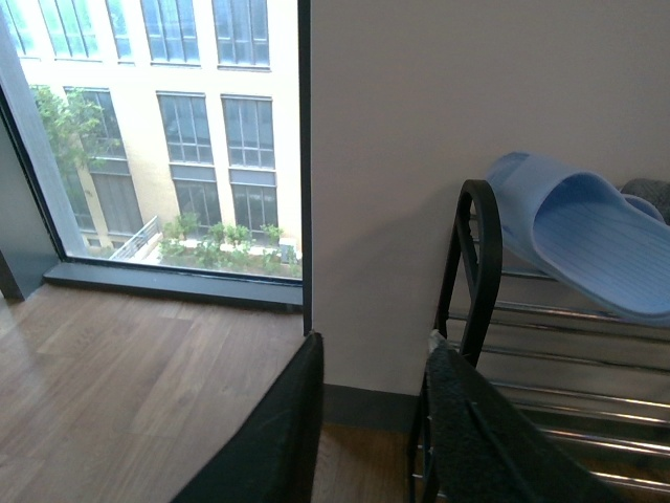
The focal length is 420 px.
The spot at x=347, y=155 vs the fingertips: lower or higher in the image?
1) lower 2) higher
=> 2
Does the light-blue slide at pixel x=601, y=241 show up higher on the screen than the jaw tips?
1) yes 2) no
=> 1
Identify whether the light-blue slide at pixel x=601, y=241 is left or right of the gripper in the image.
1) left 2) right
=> 2
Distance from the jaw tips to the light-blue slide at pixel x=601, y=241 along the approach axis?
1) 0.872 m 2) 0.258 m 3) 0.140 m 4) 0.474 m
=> 2
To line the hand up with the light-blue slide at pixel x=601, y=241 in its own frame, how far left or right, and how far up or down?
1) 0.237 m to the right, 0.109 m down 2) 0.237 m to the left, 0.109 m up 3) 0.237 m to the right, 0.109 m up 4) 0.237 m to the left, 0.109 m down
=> 1
